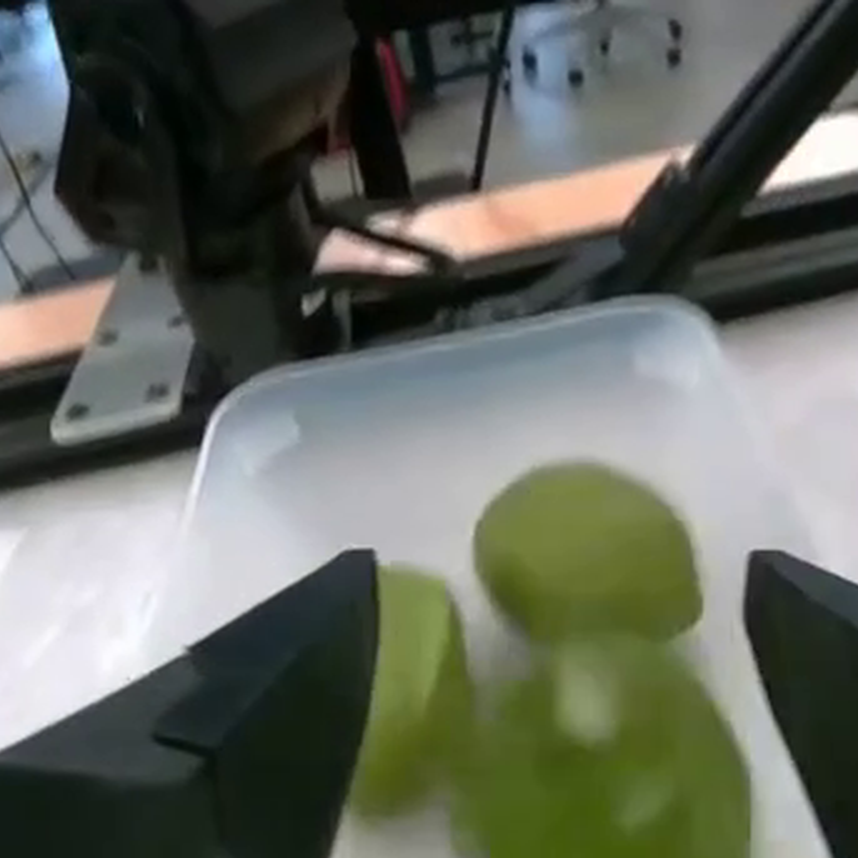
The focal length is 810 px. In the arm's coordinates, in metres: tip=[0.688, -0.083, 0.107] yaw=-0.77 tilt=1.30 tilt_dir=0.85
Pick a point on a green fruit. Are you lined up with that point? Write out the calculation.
Green fruit: at (581, 539)
Where the gripper would land if it went straight down: (596, 732)
Offset right in the picture ~ 0.001 m
Offset up in the picture ~ 0.064 m
Picture right, in the arm's axes = (cos(yaw), sin(yaw)) = (cos(-0.77), sin(-0.77)) = (0.718, -0.696)
Picture up, in the arm's axes = (-sin(yaw), cos(yaw)) = (0.696, 0.718)
Move = offset right * picture right + offset up * picture up = 0.001 * (0.718, -0.696) + 0.064 * (0.696, 0.718) = (0.045, 0.045) m
New position = tip + move = (0.688, -0.083) + (0.045, 0.045) = (0.733, -0.038) m
Distance to move = sqrt(0.045**2 + 0.045**2) = 0.064 m
Lined up (within 0.02 m)? 0.064 >= 0.02, so no
